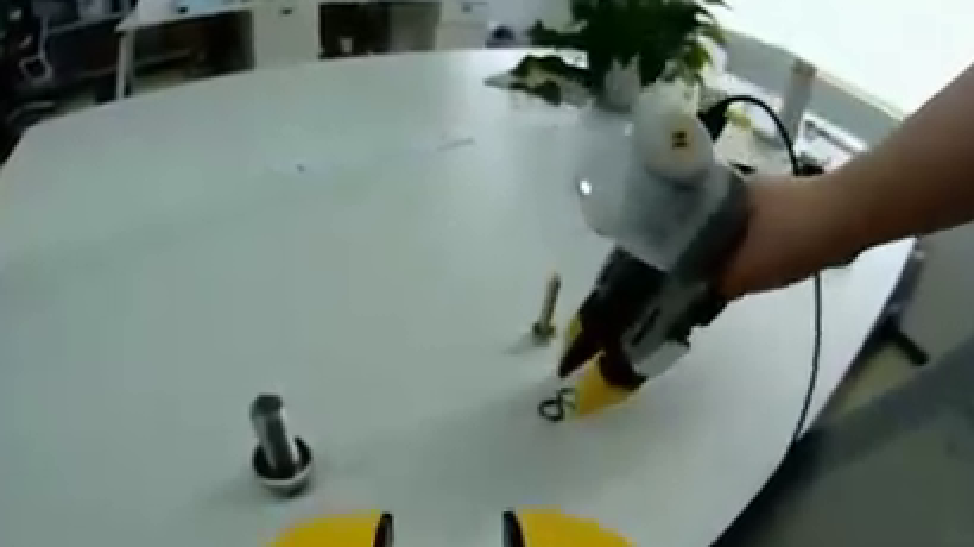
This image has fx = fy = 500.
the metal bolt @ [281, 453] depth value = 25.6 cm.
